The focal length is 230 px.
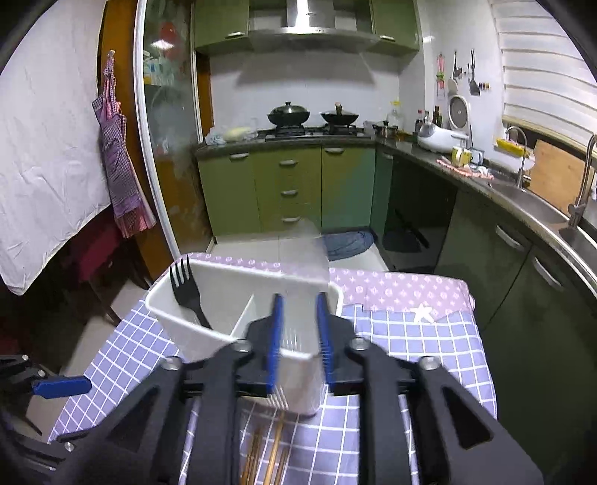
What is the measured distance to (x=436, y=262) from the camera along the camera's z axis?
0.929m

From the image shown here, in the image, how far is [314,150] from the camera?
4.842ft

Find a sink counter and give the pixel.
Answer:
(522,198)

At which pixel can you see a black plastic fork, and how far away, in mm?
(185, 287), 186 mm

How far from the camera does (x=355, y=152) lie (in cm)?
149.2

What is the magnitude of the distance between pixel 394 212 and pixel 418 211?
0.297m

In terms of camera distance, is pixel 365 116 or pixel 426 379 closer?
pixel 426 379

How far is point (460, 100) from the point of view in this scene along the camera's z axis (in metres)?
0.958

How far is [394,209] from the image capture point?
4.378 feet

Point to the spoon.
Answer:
(302, 269)

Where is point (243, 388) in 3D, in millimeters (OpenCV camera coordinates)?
(-17, 46, 63)

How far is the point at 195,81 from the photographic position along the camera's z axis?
129.4 cm

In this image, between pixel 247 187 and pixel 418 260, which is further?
pixel 247 187

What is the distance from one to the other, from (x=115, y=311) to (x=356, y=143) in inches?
82.08

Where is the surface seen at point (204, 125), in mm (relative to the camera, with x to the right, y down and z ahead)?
(-752, -992, 1590)

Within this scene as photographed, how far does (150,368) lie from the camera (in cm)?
24.5

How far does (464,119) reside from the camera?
994 mm

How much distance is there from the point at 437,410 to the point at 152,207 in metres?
1.334

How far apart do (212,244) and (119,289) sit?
888 millimetres

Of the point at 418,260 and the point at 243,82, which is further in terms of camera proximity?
the point at 243,82
